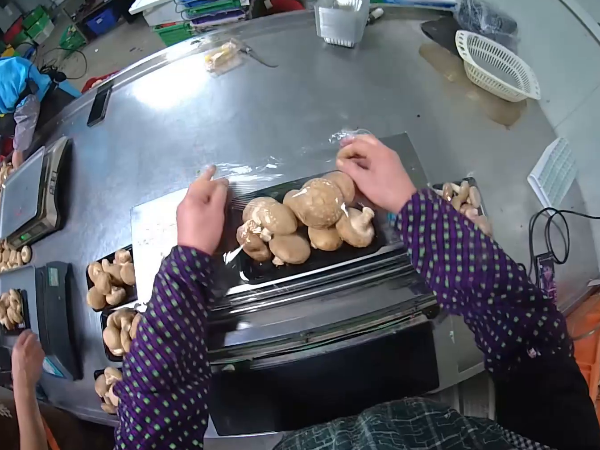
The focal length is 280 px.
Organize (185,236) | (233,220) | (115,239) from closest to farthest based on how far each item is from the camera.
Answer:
(185,236)
(233,220)
(115,239)

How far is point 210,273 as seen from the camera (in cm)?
31.5

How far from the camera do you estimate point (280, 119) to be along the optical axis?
2.071 ft

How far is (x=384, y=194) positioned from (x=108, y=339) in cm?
61.1

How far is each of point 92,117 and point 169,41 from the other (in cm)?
167.6

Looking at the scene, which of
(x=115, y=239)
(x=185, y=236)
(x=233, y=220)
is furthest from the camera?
(x=115, y=239)

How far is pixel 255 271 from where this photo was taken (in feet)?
1.183

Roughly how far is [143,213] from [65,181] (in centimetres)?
54.0

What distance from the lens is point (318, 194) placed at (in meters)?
0.326

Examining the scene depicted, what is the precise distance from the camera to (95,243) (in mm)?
588

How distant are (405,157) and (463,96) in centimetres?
48.0

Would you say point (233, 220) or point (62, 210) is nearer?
point (233, 220)

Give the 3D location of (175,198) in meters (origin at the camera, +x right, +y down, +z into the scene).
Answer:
(-0.206, -0.046, 0.424)

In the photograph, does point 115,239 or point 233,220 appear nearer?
point 233,220

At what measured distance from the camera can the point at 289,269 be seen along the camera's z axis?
0.357m

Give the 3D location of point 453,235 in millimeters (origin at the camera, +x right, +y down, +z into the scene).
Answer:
(181, 11, 288)

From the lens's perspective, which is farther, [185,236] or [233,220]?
[233,220]

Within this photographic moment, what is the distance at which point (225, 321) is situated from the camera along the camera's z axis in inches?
14.09

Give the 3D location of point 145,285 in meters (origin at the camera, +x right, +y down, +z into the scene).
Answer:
(-0.240, 0.093, 0.373)

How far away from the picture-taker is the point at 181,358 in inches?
11.03

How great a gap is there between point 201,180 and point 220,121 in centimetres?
35.9

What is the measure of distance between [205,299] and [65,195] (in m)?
0.715

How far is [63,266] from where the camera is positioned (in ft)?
1.853
